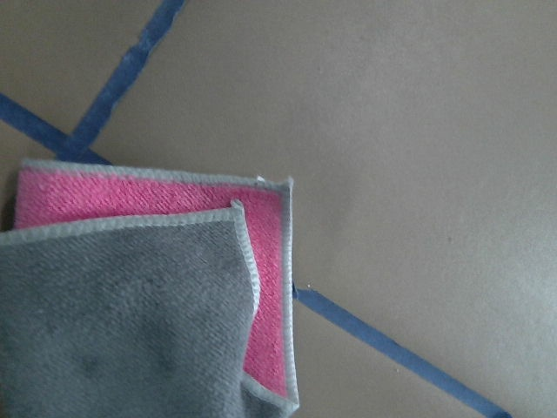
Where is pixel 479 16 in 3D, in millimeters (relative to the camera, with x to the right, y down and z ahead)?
(127, -123, 255)

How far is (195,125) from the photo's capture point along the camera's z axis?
0.207 m

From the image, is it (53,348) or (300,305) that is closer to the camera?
(53,348)

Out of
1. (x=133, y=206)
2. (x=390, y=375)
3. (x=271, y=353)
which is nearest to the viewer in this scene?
(x=133, y=206)

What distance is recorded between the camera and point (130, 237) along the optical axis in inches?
7.01

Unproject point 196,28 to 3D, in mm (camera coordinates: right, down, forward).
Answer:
(-42, -93, 206)

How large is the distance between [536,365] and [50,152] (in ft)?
1.061

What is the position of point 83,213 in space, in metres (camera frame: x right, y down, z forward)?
(-0.086, 0.001, 0.178)

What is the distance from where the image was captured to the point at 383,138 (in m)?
0.238

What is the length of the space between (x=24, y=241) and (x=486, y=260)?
0.256 metres

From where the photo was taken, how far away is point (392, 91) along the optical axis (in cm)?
23.9

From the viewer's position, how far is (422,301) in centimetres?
24.8

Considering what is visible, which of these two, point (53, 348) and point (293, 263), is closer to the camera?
point (53, 348)

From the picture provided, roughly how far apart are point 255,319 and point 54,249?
0.326 ft

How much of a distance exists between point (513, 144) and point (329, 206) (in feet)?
0.448

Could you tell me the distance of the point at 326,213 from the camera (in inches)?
9.00

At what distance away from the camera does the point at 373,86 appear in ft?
0.772

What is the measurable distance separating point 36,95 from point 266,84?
11.1 cm

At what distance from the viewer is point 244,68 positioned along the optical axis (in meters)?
0.214

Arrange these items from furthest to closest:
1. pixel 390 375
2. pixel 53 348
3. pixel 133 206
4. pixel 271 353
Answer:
pixel 390 375 > pixel 271 353 > pixel 133 206 > pixel 53 348

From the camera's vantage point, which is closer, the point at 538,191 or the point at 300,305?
the point at 300,305

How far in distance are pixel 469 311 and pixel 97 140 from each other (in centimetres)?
23.9

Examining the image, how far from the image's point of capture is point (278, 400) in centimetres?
20.8
